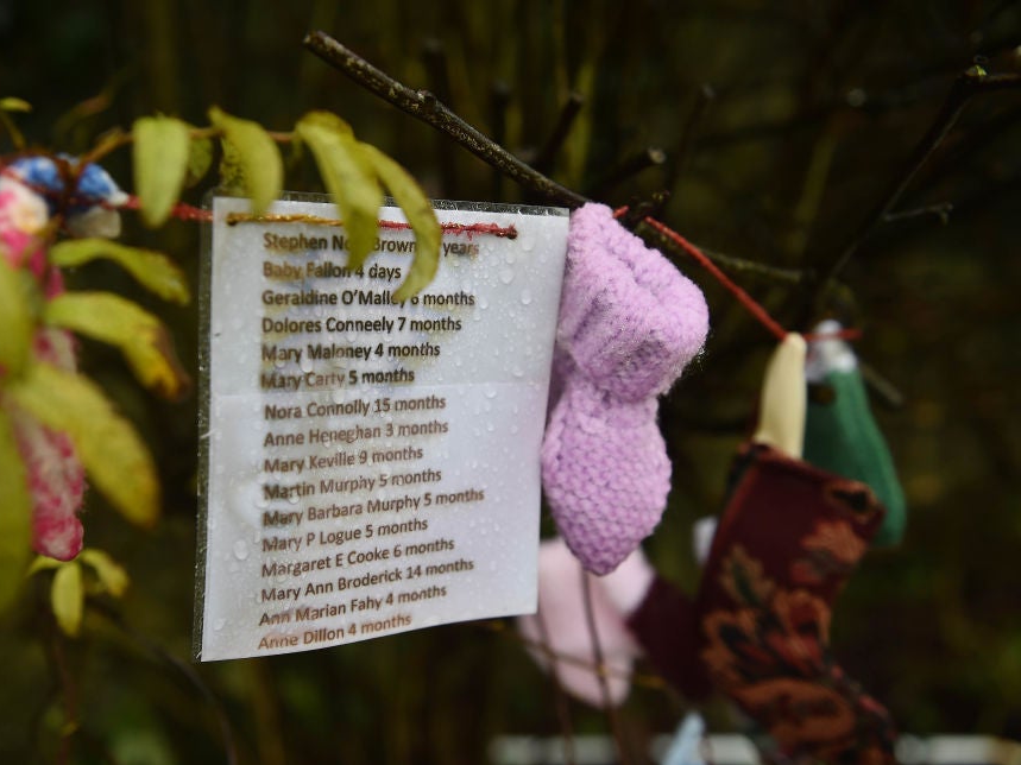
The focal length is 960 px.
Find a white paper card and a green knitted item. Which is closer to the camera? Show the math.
White paper card: pixel (373, 427), depth ≈ 26.4 cm
Green knitted item: pixel (850, 431), depth ≈ 38.1 cm
Depths: 26.4 < 38.1
Closer: white paper card
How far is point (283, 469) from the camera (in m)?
0.253
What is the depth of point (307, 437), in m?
0.255
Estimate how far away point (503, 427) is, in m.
0.286
